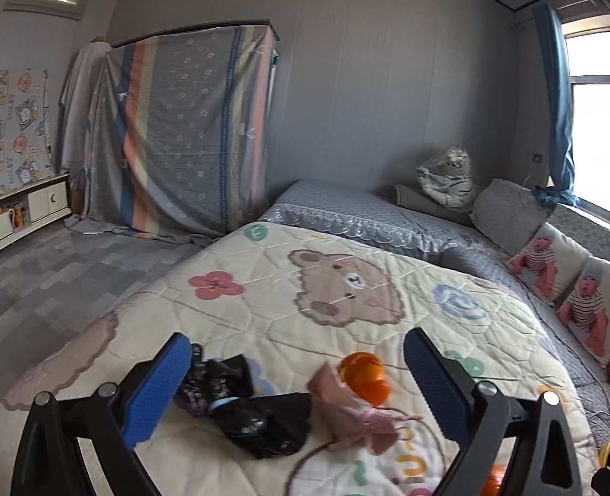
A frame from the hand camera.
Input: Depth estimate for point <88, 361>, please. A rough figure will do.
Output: 0.2 metres.
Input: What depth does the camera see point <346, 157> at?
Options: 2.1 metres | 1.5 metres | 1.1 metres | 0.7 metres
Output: 2.1 metres
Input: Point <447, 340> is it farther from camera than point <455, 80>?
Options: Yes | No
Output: No
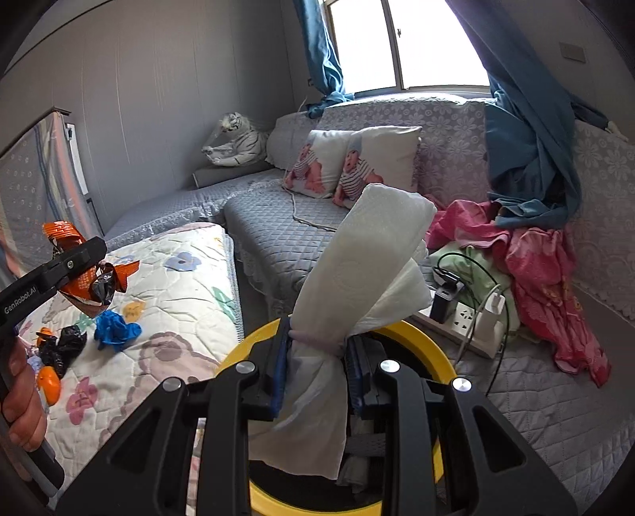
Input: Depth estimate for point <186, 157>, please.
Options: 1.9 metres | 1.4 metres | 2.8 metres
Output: 1.9 metres
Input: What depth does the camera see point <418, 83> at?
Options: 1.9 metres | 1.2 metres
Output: 1.2 metres
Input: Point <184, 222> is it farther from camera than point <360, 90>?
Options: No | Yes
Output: No
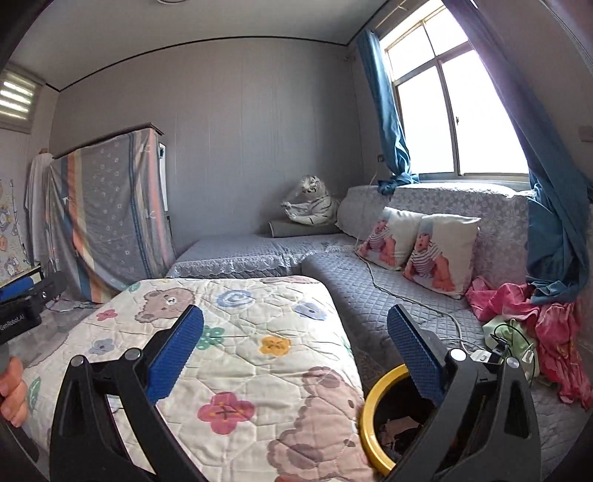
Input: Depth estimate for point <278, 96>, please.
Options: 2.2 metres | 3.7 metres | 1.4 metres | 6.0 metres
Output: 2.2 metres
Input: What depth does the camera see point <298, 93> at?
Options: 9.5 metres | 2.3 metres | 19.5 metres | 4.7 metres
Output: 2.3 metres
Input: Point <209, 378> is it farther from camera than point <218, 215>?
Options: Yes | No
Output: No
